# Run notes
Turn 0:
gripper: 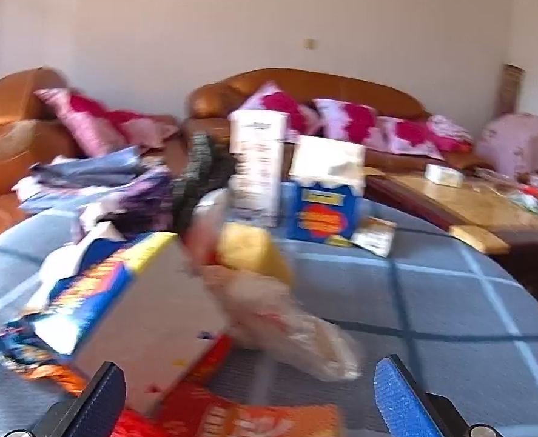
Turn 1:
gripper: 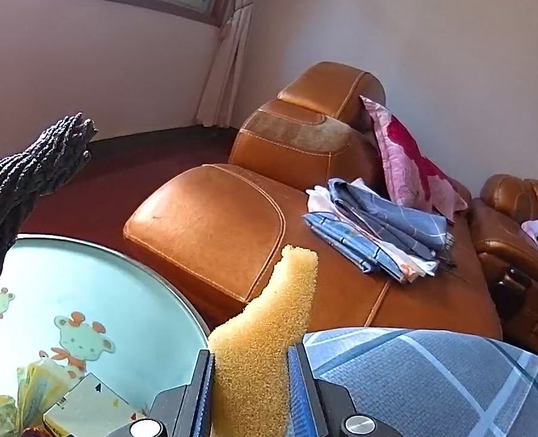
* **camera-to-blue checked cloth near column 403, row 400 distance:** 0.21 m.
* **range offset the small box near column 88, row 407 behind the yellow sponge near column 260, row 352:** 0.13 m.
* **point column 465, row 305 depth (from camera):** 0.85 m.
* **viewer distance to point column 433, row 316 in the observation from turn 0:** 0.29 m.
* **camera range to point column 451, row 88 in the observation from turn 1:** 2.19 m.
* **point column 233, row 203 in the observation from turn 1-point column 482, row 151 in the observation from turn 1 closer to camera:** Point column 233, row 203 in the observation from turn 1.
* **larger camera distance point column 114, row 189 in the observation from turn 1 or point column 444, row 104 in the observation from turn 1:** Point column 444, row 104 in the observation from turn 1.
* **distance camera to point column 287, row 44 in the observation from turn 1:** 2.51 m.
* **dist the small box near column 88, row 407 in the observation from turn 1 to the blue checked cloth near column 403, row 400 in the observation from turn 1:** 0.23 m.
